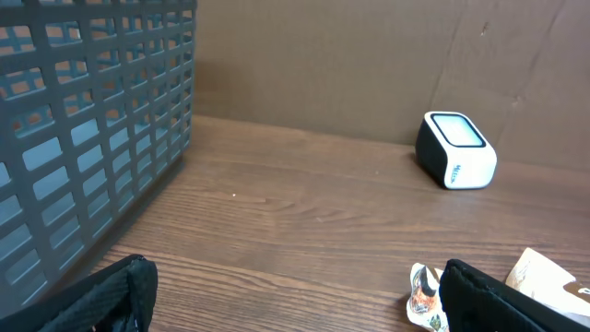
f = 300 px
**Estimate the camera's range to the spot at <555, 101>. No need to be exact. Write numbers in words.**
fifty-three centimetres

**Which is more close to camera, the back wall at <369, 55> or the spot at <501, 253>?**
the spot at <501, 253>

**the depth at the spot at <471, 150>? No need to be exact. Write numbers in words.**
forty-six centimetres

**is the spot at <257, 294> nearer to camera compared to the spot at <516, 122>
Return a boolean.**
true

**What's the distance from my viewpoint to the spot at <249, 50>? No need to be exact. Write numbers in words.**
fifty-seven centimetres

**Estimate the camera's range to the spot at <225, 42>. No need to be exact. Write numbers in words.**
fifty-seven centimetres

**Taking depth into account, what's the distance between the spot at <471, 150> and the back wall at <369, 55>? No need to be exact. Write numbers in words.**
twenty-four centimetres

